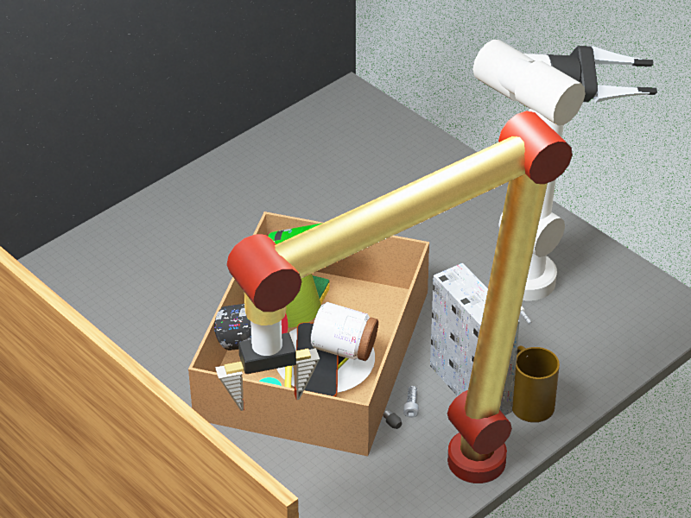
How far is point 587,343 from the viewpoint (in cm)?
310.2

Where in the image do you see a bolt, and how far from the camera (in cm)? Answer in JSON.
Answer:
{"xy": [411, 403], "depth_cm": 296.6}

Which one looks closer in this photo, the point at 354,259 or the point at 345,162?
the point at 354,259

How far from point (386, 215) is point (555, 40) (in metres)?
2.94

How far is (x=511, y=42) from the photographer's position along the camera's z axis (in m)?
5.23

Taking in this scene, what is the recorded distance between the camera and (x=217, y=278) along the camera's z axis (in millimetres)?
3228

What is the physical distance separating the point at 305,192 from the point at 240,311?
50.3 cm

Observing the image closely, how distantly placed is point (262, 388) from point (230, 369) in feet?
1.33

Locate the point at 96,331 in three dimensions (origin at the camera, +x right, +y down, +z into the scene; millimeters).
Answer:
(-364, 105, 2634)

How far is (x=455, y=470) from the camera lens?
2.87 metres

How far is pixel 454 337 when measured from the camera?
9.632 ft

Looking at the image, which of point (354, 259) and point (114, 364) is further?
point (354, 259)

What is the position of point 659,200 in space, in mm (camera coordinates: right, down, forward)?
(820, -152, 4707)

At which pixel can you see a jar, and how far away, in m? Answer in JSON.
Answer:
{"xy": [344, 331], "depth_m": 2.965}

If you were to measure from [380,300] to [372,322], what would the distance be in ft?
0.68

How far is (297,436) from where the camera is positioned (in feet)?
9.62

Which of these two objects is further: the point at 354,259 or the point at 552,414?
the point at 354,259

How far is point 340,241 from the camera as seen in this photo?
93.87 inches

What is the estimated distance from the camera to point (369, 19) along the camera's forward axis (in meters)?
5.32
